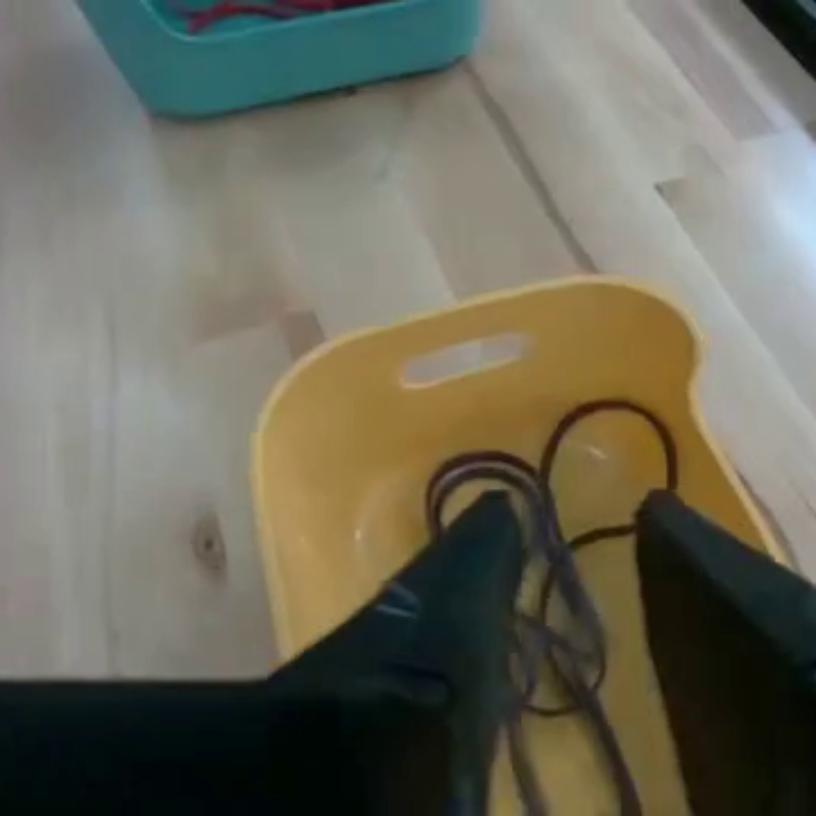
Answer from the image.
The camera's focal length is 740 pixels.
the oblong yellow plastic basket near 341,431 offset left or right of the fingertips: 5.3 centimetres left
the oblong yellow plastic basket near 341,431 approach depth from the fingertips: 6.6 centimetres
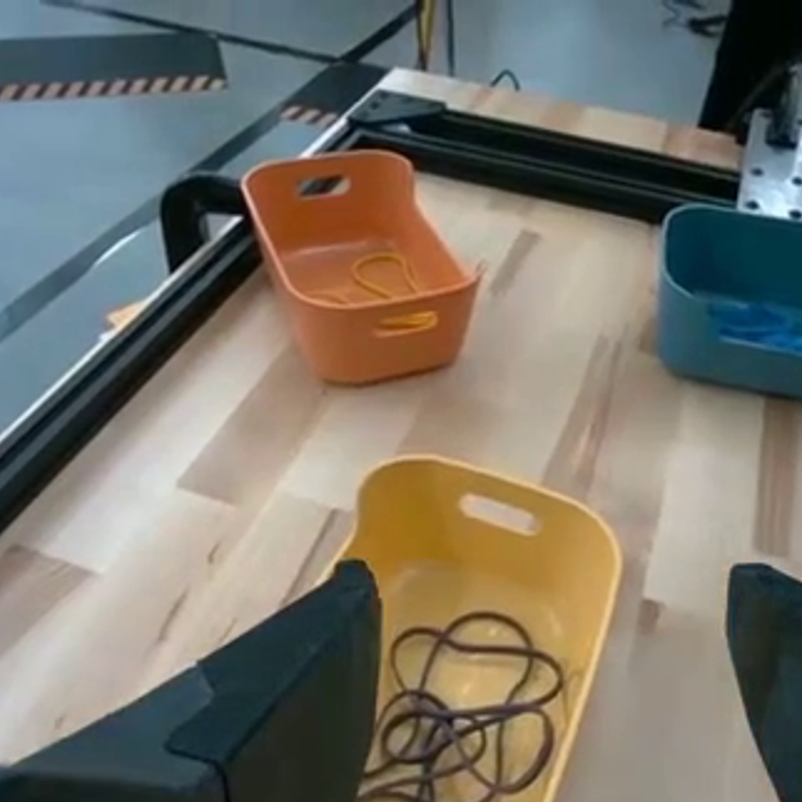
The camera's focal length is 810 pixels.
the yellow basket near 479,599 offset left or right of the fingertips: 1.3 centimetres left
the yellow basket near 479,599 approach depth from the fingertips: 20.1 centimetres
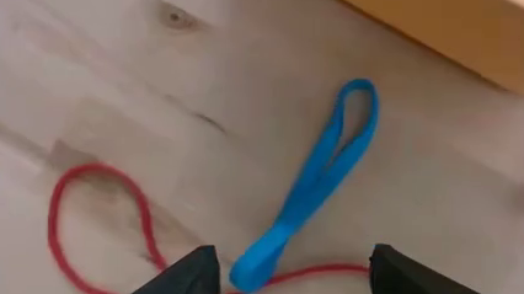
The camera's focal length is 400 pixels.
the yellow basket near 511,30 offset left or right of the fingertips: 4.6 centimetres right
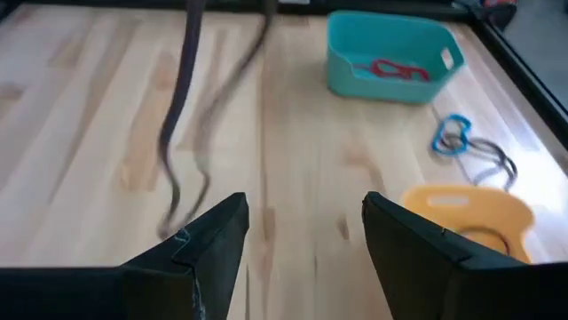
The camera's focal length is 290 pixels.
the teal-green basket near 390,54 offset left or right of the fingertips: 13.8 centimetres right
